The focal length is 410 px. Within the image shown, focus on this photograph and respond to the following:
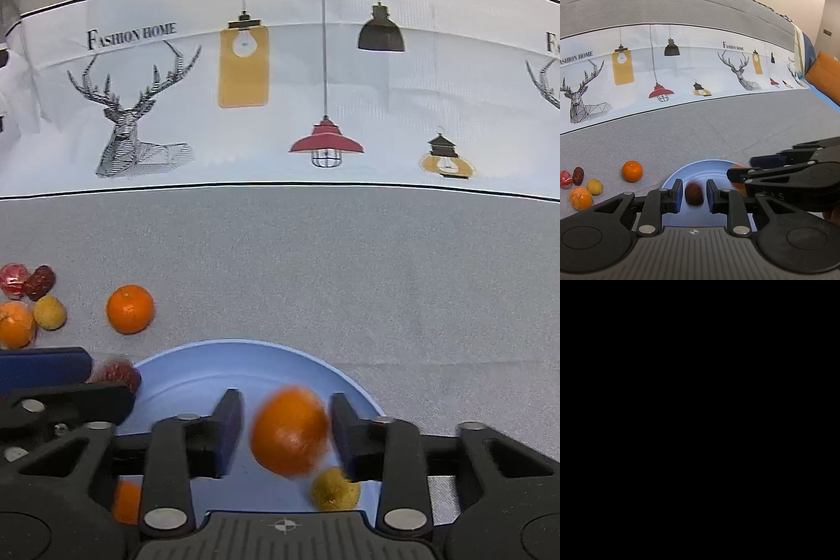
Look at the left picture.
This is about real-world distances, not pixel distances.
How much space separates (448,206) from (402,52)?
210 mm

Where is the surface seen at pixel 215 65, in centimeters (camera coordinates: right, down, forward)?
(-8.1, -27.0, 45.7)

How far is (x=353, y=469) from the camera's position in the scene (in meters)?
0.10

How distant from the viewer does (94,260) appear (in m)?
0.35

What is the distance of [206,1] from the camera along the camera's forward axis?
0.43m

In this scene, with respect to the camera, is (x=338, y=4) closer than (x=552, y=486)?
No

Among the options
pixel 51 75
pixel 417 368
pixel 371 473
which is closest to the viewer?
pixel 371 473

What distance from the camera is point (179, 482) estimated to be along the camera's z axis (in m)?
0.07

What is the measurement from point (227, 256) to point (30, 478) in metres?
0.29

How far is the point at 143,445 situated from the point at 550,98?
0.58 meters

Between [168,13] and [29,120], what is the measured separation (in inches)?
9.89

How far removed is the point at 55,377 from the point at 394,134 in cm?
42.6

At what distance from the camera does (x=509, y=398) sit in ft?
0.77

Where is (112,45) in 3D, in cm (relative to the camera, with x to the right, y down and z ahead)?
(-22.6, -32.1, 45.4)

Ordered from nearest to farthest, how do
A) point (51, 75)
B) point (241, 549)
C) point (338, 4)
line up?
point (241, 549) → point (338, 4) → point (51, 75)

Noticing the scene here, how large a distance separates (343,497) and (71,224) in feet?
1.21

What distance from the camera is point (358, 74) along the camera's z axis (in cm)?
43.9

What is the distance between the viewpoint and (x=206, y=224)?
373 millimetres

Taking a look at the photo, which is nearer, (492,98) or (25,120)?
(492,98)

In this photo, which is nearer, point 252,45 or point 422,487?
point 422,487

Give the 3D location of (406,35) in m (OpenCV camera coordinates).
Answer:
(0.151, -0.301, 0.417)

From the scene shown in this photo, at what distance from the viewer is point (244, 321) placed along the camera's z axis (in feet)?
0.97

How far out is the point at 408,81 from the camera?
434 millimetres
